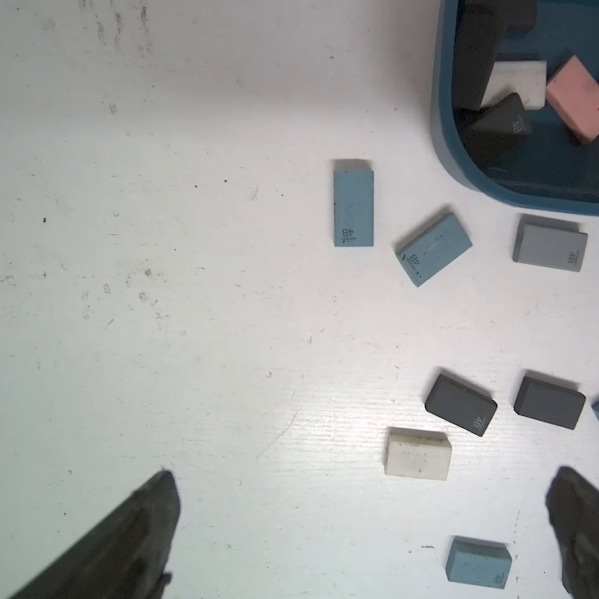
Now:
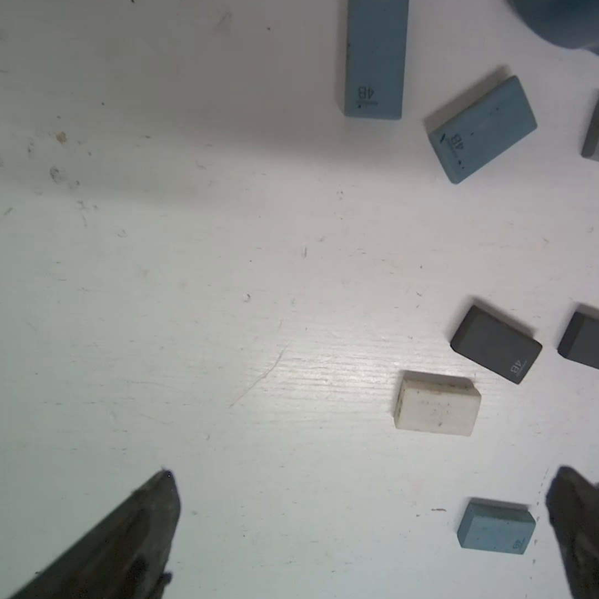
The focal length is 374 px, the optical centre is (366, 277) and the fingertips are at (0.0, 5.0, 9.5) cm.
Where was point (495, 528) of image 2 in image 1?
[476, 563]
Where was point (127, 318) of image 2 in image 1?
[184, 392]
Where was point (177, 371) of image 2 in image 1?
[219, 430]
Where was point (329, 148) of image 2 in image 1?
[325, 268]
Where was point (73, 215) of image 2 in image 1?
[152, 322]
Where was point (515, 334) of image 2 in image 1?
[475, 396]
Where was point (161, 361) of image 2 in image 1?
[207, 423]
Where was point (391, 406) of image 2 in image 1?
[381, 456]
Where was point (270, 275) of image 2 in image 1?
[285, 357]
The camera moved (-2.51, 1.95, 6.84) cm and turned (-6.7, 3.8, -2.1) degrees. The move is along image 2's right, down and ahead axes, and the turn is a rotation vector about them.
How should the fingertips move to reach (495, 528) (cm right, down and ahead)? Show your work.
Match in image 1: (476, 563)
Lens distortion: small
Corrected for the turn = (476, 563) rotated by (6.7, -3.8, 2.1) degrees = (434, 498)
Shift in x = 434 − 495 = -61 px
Pixels from centre = 434 − 366 = 68 px
Depth = (focal length × move right − pixels from centre × move ahead) ÷ shift = (374 × (-2.51) − 68 × 6.84) ÷ (-61) = (-938.74 − 465.12) ÷ (-61) = -1403.86 ÷ (-61) = 23.0 cm
Right of the camera ≈ 8.0 cm
Down from the camera ≈ 14.5 cm
Offset = (right, down, depth) − fingertips = (8.0, 14.5, 23.0) − (0.0, 5.0, 9.5) = (8.0, 9.5, 13.5) cm
Would the fingertips close on that exact spot? no
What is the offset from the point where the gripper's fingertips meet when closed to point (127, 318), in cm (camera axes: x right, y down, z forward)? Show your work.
Match in image 1: (184, 392)
Lens distortion: small
Corrected for the turn = (184, 392) rotated by (6.7, -3.8, 2.1) degrees = (155, 342)
Shift in x = 155 − 127 = 28 px
Pixels from centre = 155 − 366 = -211 px
Depth = (focal length × move right − pixels from centre × move ahead) ÷ shift = (374 × (-2.51) − (-211) × 6.84) ÷ 28 = (-938.74 − (-1443.24)) ÷ 28 = 504.5 ÷ 28 = 18.0 cm
Right of the camera = (x − centre x) × depth ÷ focal length = (127 − 366) × 18.0 ÷ 374 = -11.5 cm
Down from the camera = (y − centre y) × depth ÷ focal length = (318 − 277) × 18.0 ÷ 374 = 2.0 cm
Offset = (right, down, depth) − fingertips = (-11.5, 2.0, 18.0) − (0.0, 5.0, 9.5) = (-11.5, -3.0, 8.5) cm
Would the fingertips close on that exact spot? no
